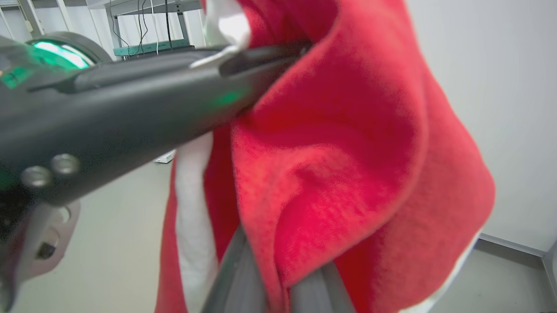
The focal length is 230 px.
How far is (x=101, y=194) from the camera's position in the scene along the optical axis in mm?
1007

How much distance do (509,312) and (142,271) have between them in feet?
3.10

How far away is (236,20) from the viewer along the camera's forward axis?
65 mm

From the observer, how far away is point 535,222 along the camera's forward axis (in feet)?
1.64

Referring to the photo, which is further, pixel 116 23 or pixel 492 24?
pixel 116 23

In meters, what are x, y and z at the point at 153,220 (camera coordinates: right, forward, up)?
(-0.463, 0.838, -0.237)

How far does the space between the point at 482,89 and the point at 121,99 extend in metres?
0.62

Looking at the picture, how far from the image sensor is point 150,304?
1.860 feet

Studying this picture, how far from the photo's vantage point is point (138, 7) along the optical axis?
1119mm

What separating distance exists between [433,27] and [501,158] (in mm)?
322

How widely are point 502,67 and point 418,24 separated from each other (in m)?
0.18

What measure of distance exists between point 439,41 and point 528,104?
21.1 centimetres

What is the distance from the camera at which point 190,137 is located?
0.06m

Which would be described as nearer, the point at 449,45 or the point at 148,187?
the point at 449,45

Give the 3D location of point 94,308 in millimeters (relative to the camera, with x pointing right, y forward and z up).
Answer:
(-474, 561, -390)

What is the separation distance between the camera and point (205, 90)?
0.192 ft

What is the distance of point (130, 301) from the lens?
1.894 feet

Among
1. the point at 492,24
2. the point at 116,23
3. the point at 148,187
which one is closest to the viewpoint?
the point at 492,24

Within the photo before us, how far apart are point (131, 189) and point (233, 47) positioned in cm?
117.2

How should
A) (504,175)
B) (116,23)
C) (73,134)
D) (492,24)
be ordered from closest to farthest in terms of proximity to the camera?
(73,134) → (492,24) → (504,175) → (116,23)

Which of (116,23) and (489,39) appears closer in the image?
(489,39)

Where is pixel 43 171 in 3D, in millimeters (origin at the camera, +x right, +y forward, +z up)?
(-51, 48, -3)

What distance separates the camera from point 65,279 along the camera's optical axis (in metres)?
0.64
